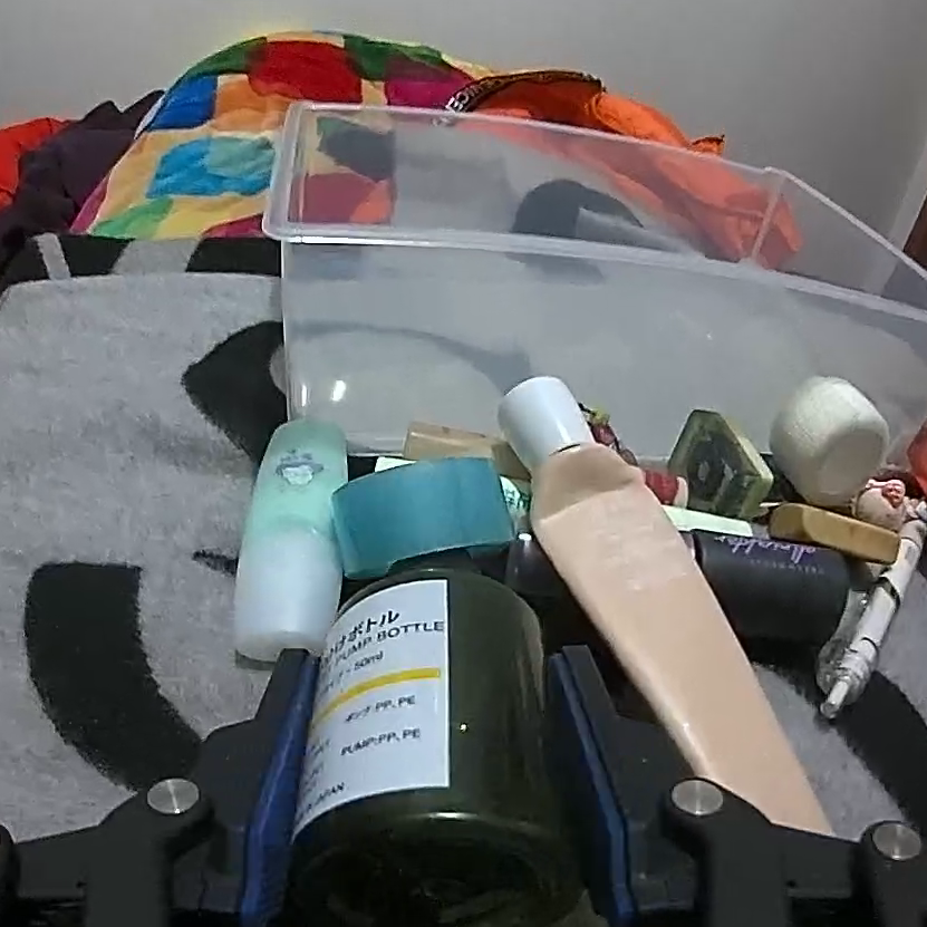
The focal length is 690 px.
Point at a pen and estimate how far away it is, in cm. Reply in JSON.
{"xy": [874, 611], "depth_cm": 16.9}
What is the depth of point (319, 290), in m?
0.169
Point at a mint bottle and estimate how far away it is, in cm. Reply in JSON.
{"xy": [288, 544], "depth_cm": 15.3}
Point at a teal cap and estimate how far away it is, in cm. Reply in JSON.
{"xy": [422, 517], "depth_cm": 14.2}
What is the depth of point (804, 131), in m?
1.740
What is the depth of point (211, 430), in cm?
19.8
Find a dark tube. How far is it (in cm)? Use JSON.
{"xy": [773, 572], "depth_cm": 15.4}
